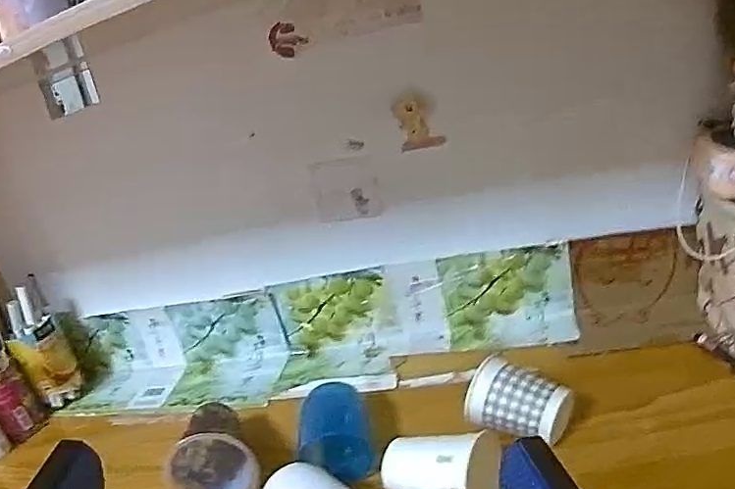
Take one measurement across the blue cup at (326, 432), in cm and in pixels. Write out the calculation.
True size ≈ 6.7 cm
Edge pixels: (298, 432), (369, 432)
Size in pixels = 369 − 298 = 71 px
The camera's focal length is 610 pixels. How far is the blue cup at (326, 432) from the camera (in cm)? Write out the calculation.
Depth = focal length × true size ÷ size in pixels = 610 × 6.7 ÷ 71 = 57.6 cm
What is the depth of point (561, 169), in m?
0.618
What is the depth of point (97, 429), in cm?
76.4
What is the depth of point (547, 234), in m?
0.656
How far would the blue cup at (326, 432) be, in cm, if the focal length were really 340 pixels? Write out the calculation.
Depth = focal length × true size ÷ size in pixels = 340 × 6.7 ÷ 71 = 32.1 cm
